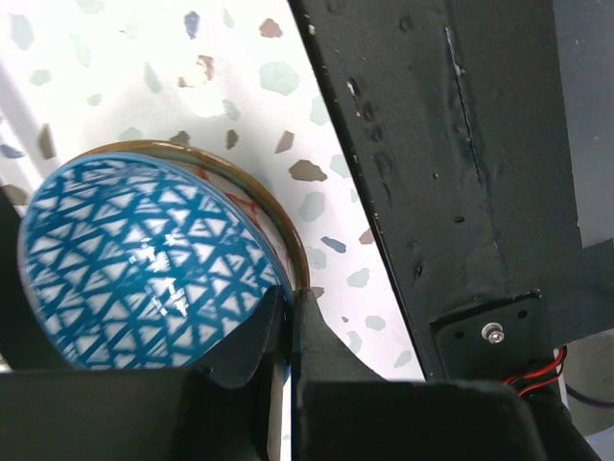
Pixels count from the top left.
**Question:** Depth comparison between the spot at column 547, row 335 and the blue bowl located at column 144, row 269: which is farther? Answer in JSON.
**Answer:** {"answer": "spot at column 547, row 335"}

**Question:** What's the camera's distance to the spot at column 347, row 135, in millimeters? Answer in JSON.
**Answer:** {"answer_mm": 196}

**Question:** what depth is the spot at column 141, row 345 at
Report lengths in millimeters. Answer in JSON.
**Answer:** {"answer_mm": 179}

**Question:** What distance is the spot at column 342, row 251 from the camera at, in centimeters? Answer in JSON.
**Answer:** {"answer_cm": 22}

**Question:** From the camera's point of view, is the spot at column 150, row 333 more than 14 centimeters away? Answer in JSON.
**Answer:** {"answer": true}

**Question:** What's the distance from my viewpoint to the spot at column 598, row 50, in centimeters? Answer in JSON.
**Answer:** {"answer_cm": 18}

